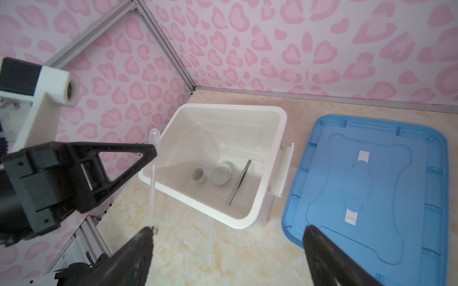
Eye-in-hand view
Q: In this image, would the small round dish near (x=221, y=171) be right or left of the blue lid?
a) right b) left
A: b
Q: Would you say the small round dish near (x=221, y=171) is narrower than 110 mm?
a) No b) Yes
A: b
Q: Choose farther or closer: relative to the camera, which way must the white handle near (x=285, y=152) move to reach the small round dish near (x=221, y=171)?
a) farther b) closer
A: a
